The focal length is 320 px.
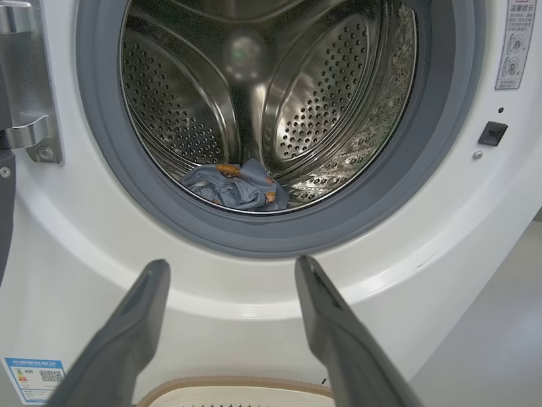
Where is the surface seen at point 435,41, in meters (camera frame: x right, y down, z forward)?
(0.147, -0.145, 0.302)

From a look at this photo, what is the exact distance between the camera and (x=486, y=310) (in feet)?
2.650

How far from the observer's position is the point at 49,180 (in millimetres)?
260

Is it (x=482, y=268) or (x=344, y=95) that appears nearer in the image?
(x=482, y=268)

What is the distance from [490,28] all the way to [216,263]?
321 millimetres

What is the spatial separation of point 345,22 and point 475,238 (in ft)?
1.277

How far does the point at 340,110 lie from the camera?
0.633 meters

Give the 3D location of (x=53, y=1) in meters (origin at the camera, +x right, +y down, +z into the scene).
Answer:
(-0.146, -0.137, 0.202)

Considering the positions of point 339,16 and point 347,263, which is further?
point 339,16

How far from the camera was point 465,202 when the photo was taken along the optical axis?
35.7 centimetres

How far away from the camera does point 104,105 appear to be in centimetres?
24.0

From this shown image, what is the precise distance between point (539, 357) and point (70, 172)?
936mm

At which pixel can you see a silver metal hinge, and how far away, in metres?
[20, 66], 0.207 metres

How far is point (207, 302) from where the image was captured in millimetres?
358

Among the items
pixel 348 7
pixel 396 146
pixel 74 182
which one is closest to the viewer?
pixel 74 182

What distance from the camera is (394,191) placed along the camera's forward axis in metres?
0.337

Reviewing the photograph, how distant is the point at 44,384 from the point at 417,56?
0.572 meters

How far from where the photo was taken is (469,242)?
1.194ft
